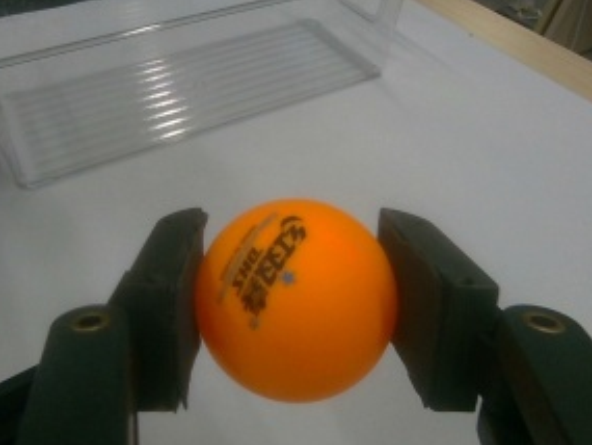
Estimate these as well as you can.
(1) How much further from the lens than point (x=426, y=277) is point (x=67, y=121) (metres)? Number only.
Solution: 0.140
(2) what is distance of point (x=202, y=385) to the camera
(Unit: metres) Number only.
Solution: 0.176
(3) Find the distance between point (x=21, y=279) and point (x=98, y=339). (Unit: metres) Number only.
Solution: 0.166
